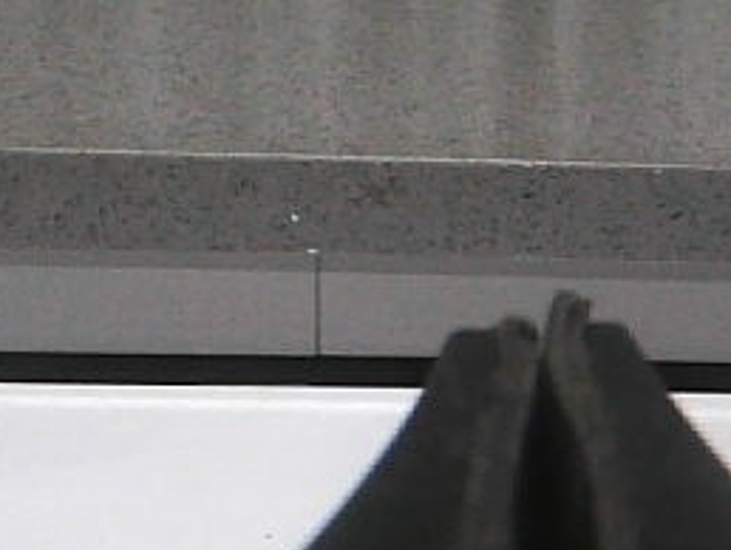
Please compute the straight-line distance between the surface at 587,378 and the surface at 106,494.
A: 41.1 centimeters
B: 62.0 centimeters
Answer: A
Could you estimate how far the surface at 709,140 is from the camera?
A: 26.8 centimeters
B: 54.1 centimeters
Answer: B
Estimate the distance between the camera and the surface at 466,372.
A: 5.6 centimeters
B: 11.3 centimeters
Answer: B
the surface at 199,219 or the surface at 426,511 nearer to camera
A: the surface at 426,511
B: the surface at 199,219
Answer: A
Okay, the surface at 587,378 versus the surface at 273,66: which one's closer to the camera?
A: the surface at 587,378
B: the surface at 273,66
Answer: A
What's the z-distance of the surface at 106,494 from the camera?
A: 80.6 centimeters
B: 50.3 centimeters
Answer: B
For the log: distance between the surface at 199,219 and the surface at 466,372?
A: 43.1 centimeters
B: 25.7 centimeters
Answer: A
